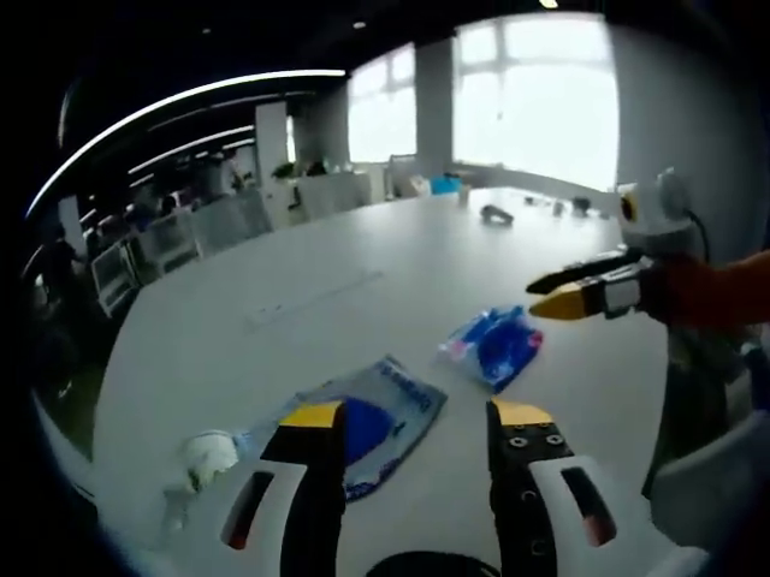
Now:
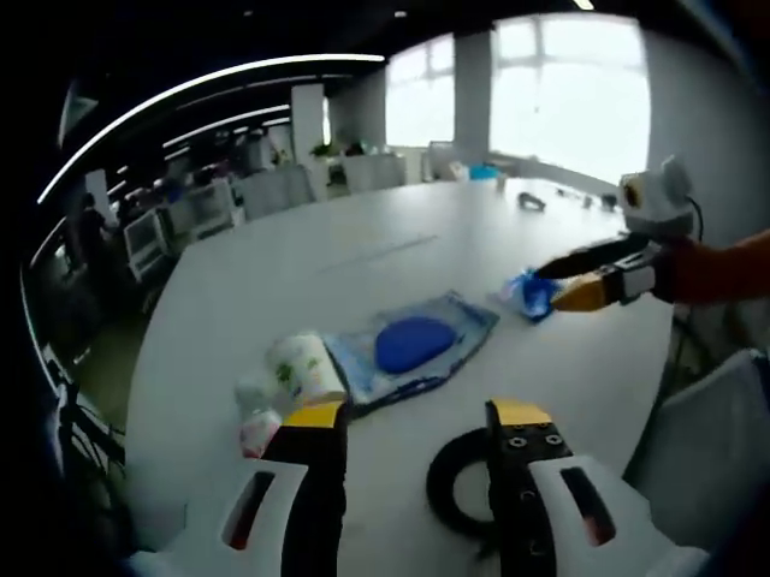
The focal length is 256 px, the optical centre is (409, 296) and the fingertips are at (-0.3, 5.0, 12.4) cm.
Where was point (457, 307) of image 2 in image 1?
[394, 382]
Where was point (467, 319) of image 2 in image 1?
[406, 399]
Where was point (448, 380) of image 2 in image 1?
[381, 484]
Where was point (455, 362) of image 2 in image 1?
[388, 462]
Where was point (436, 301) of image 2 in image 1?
[367, 372]
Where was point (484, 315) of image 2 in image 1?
[427, 393]
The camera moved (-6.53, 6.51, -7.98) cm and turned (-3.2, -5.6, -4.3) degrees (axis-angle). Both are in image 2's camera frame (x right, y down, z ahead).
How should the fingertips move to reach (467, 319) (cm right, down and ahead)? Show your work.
Match in image 1: (406, 399)
Lens distortion: too large to triangulate
Depth ≈ 34.7 cm
Right of the camera ≈ 8.1 cm
Down from the camera ≈ 3.2 cm
Offset = (right, down, depth) − fingertips = (8.1, 3.2, 34.7) − (-0.3, 5.0, 12.4) = (8.4, -1.8, 22.3) cm
Between the fingers? no
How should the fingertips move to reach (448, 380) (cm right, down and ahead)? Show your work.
Match in image 1: (381, 484)
Lens distortion: too large to triangulate
Depth ≈ 28.1 cm
Right of the camera ≈ 4.5 cm
Down from the camera ≈ 9.7 cm
Offset = (right, down, depth) − fingertips = (4.5, 9.7, 28.1) − (-0.3, 5.0, 12.4) = (4.8, 4.7, 15.7) cm
Between the fingers? no
